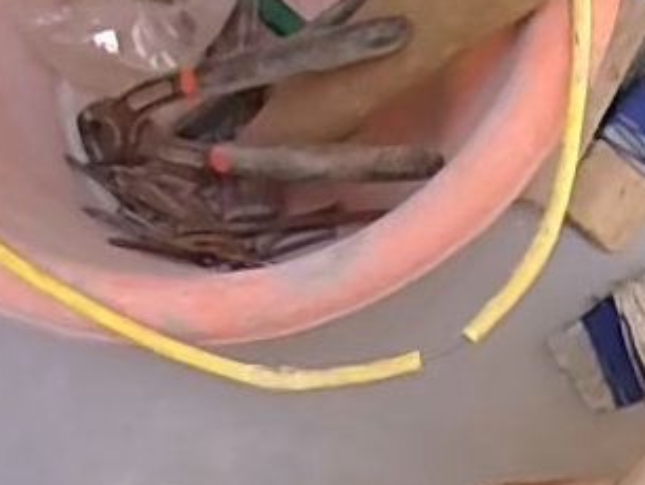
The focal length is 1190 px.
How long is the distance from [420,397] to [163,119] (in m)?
0.173

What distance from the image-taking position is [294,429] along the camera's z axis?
53.7 cm

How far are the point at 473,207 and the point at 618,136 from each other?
18.5 cm

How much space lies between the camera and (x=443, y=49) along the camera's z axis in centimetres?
40.1

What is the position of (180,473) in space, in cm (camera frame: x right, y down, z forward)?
(-6.4, 10.4, 53.7)

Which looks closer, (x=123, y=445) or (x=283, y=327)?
(x=283, y=327)

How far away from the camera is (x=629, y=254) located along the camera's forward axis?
1.773 ft

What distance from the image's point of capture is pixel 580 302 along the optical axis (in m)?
0.526

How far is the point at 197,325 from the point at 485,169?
100 millimetres

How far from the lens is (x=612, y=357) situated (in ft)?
1.702

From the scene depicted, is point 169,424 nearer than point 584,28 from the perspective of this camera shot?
No

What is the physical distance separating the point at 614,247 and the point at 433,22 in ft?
0.611

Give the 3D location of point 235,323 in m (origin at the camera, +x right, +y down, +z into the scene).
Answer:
(-0.026, 0.025, 0.361)

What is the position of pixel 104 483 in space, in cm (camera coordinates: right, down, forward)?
(-9.9, 11.0, 54.1)

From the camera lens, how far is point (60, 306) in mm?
360

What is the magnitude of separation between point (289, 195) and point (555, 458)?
17.2cm

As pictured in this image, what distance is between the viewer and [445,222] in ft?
1.198

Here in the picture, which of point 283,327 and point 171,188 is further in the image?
point 171,188

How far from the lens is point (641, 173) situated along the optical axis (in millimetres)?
526

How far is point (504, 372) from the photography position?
0.532m

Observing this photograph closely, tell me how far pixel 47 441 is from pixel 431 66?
0.856 feet
